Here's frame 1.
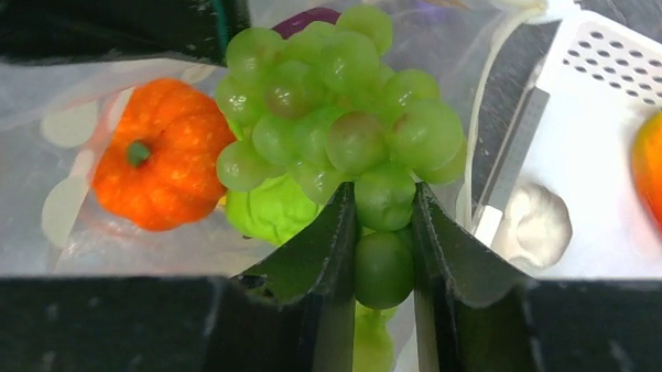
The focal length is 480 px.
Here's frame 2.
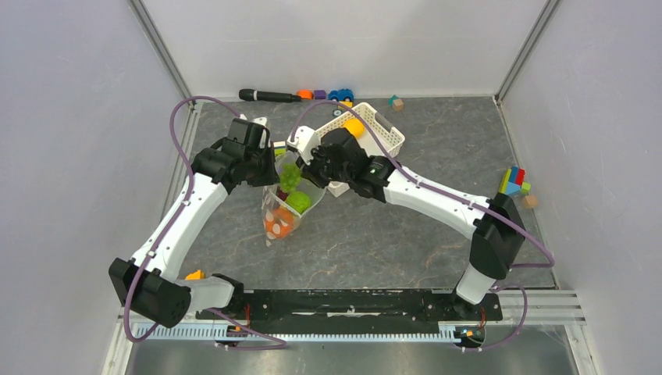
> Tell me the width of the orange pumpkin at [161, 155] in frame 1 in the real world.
Maybe 0.063 m.
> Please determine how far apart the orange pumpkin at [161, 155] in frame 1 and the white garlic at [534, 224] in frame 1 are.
0.248 m
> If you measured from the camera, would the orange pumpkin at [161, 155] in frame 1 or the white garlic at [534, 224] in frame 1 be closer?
The orange pumpkin is nearer.
